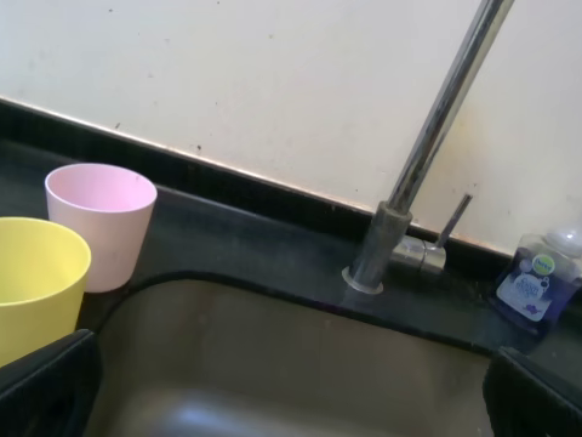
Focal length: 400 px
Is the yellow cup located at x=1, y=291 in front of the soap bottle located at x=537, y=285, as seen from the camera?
Yep.
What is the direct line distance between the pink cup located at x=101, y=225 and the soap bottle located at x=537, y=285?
Just about 43.1 cm.
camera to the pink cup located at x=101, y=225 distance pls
27.3 cm.
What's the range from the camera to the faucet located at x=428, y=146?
The camera is 35.4 cm from the faucet located at x=428, y=146.
